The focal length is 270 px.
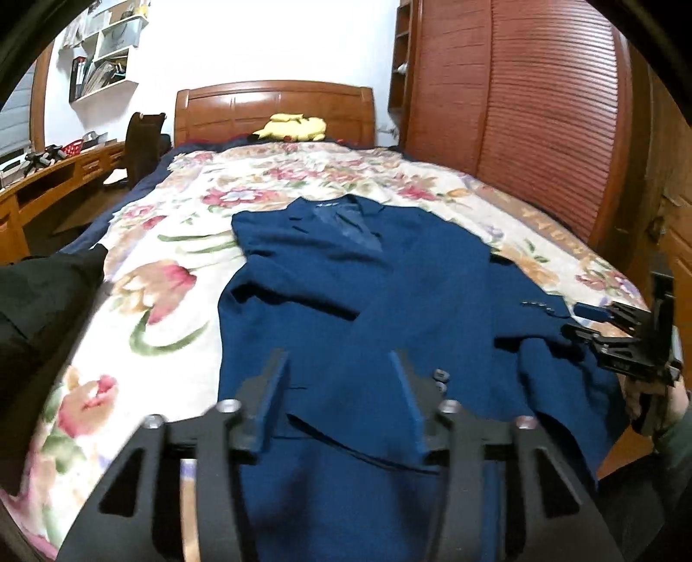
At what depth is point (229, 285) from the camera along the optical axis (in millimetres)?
262

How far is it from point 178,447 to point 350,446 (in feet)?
0.362

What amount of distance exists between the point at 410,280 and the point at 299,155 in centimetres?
112.0

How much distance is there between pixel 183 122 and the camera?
1.226 m

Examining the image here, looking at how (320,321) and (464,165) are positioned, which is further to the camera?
(464,165)

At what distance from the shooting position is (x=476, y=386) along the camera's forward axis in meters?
0.170

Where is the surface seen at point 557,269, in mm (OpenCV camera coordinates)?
(456, -43, 413)

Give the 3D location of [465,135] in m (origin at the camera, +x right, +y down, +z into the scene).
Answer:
(0.589, -0.718, 0.981)

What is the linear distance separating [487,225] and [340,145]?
1150mm

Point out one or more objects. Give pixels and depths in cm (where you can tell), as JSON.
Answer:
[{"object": "yellow plush toy", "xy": [294, 128], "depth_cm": 133.4}, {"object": "slatted wardrobe", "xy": [541, 108]}, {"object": "navy blue suit jacket", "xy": [389, 281], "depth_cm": 30.5}, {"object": "black garment", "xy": [43, 294]}, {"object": "floral blanket", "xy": [173, 242], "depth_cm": 38.6}]

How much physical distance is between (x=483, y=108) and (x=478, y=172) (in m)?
0.306

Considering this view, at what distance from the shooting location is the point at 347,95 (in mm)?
1467

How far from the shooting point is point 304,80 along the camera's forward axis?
134.4cm

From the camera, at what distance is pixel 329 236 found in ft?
1.397

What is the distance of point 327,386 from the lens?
18.1 centimetres

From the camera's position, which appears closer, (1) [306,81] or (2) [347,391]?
(2) [347,391]

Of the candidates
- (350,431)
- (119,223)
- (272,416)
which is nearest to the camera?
(272,416)

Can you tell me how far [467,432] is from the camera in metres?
0.062
